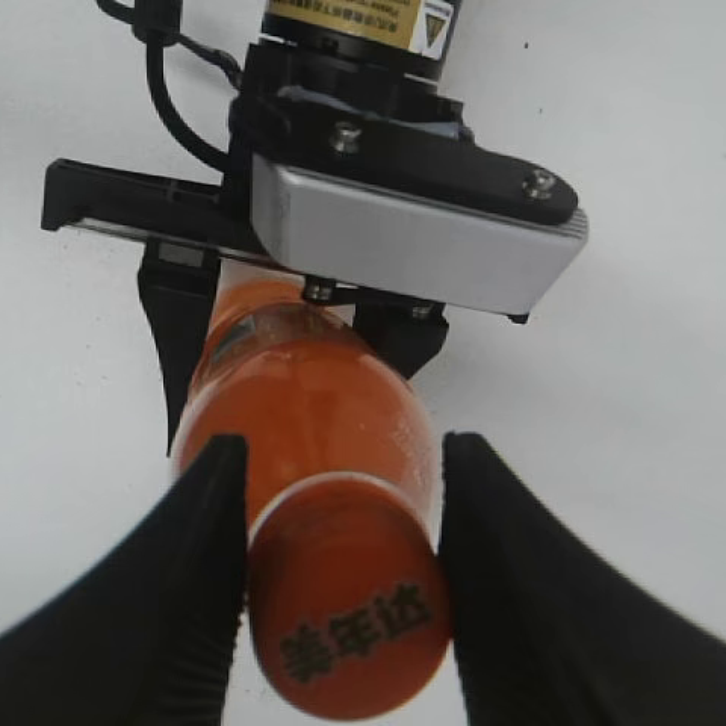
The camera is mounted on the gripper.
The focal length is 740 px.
Verify: TCP axis passes within 1 inch of the label near (415, 26). Write 1 for yes and 0 for no. -> 0
Determine whether the orange cap is within 2.1 inches of the end-effector fingertips. Write 1 for yes and 0 for no. -> 1
Teleop check — nudging the hand 2 inches forward, would it still be short of the label near (415, 26)? Write 1 for yes and 0 for no. -> 1
